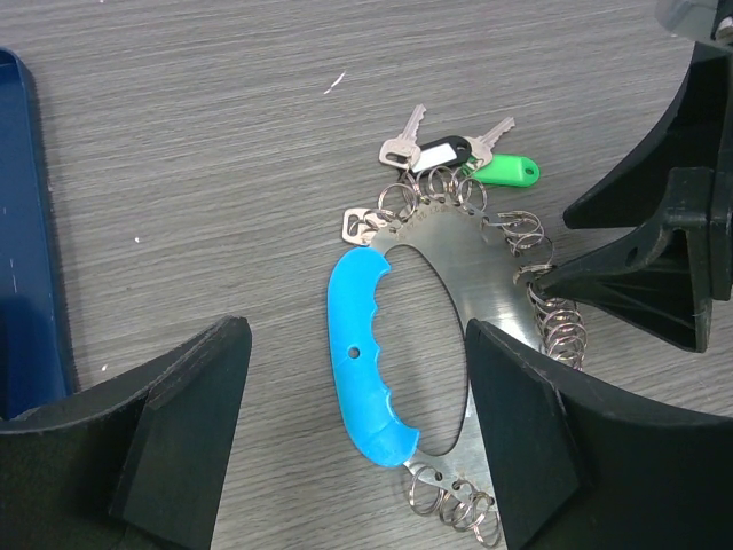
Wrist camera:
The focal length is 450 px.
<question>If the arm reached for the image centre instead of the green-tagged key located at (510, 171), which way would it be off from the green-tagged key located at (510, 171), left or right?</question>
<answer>Left</answer>
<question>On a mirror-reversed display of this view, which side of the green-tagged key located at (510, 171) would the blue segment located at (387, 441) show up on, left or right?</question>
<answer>Right</answer>
